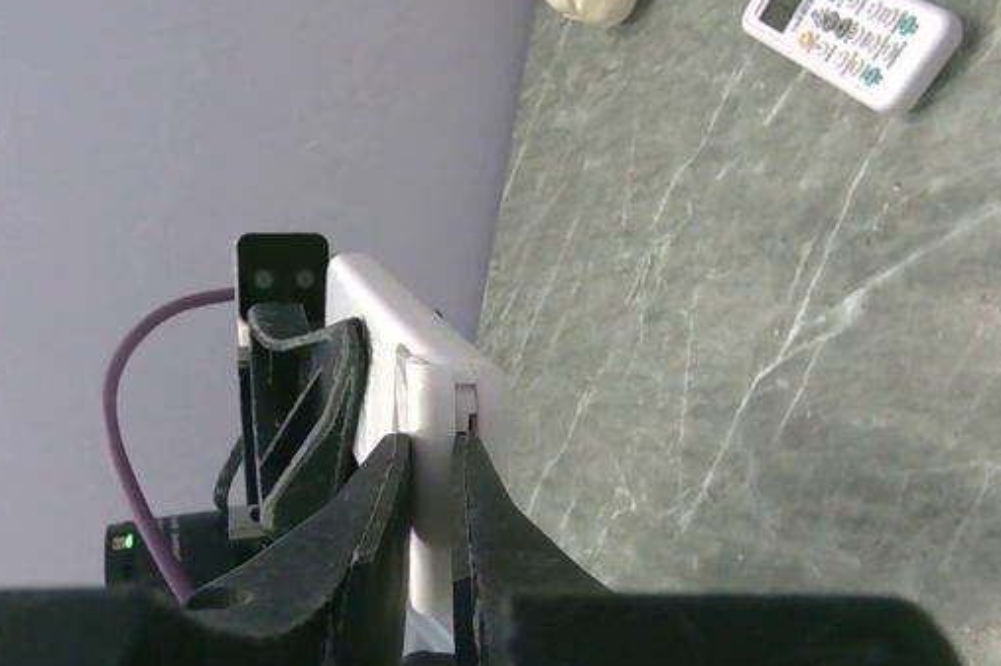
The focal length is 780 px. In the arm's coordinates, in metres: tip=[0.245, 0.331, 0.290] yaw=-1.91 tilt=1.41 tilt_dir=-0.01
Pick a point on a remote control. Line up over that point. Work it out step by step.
Remote control: pixel (869, 38)
Where the gripper would land: right of the picture
Gap right in the picture: about -0.050 m
Gap up in the picture: about 0.236 m
Picture right, in the arm's axes = (cos(yaw), sin(yaw)) = (cos(-1.91), sin(-1.91)) = (-0.333, -0.943)
Picture up, in the arm's axes = (-sin(yaw), cos(yaw)) = (0.943, -0.333)
Move = gap right * picture right + gap up * picture up = -0.050 * (-0.333, -0.943) + 0.236 * (0.943, -0.333) = (0.239, -0.031) m
New position = tip + move = (0.245, 0.331) + (0.239, -0.031) = (0.484, 0.300) m
Length of the move = sqrt(0.239^2 + (-0.031)^2) = 0.241 m
Lined up before moving (within 0.02 m)? 0.241 >= 0.02, so no
